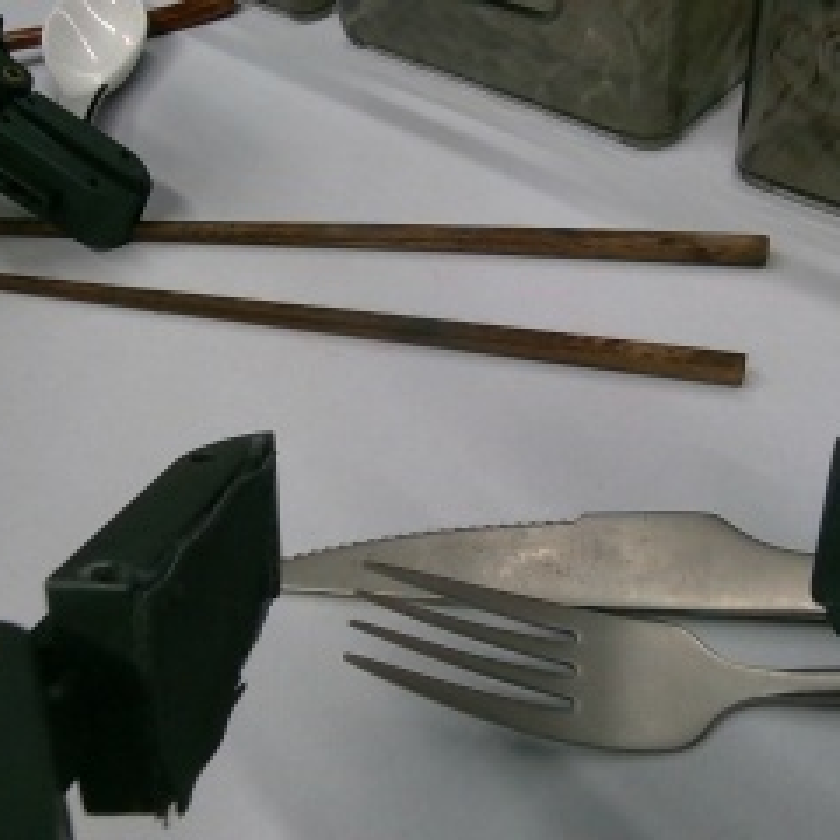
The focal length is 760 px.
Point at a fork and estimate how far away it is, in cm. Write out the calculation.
Location: (638, 687)
Opposite edges: (605, 746), (631, 619)
Span in the image = sqrt((631 - 605)**2 + (746 - 619)**2) = 130 px
Actual span ~ 2.2 cm
Depth = focal length * actual span / span in the image = 760 * 2.2 / 130 = 12.9 cm
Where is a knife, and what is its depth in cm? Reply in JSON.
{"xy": [617, 561], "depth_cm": 14.3}
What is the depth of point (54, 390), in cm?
19.7
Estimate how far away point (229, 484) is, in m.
0.08
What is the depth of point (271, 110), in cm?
27.0
